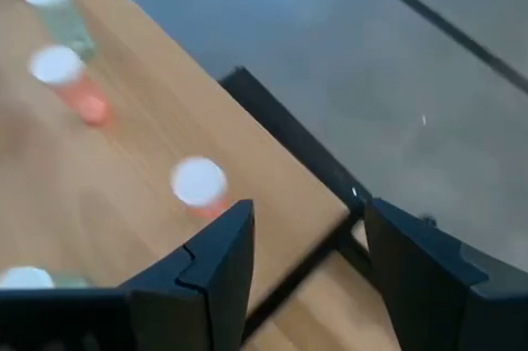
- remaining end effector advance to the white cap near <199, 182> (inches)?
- 3 inches
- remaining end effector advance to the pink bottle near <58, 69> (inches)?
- 5 inches
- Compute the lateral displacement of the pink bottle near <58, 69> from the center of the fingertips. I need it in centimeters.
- 14 centimeters left
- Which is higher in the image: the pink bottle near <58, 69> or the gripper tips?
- The pink bottle near <58, 69>
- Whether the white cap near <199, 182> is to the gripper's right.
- No
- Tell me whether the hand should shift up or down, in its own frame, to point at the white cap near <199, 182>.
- Down
